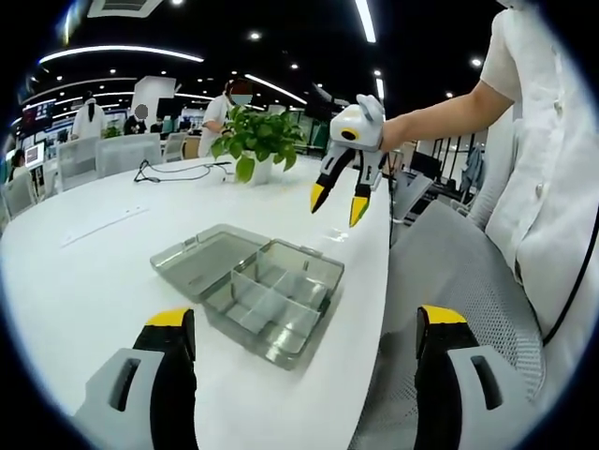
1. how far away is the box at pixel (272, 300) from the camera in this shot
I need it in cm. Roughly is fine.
Its depth is about 19 centimetres.
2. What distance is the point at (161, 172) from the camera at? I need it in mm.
The depth is 709 millimetres.
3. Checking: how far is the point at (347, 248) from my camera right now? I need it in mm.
About 404 millimetres.
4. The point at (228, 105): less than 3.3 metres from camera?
Yes
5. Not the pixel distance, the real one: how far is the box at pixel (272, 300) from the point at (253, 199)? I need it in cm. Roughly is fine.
That's roughly 42 centimetres.
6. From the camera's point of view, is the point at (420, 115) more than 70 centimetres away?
No
